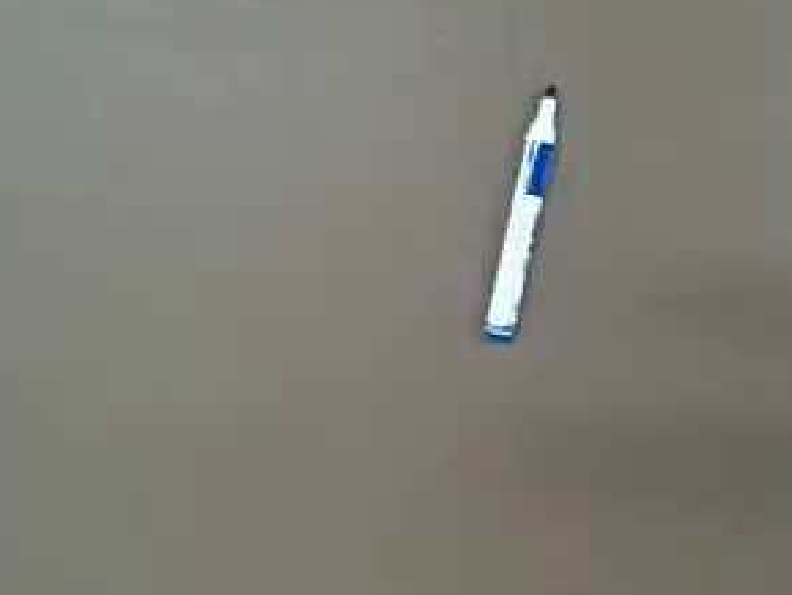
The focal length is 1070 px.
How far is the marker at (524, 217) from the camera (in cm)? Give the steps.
Physical size ≈ 13.7 cm
Edge pixels: (497, 342), (553, 85)
Size in pixels = √((553 − 497)² + (342 − 85)²) = 263 px
Depth = focal length × physical size / size in pixels = 1070 × 13.7 / 263 = 55.7 cm
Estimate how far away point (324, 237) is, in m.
0.56
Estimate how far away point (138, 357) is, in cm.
56.7
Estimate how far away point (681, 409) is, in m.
0.58
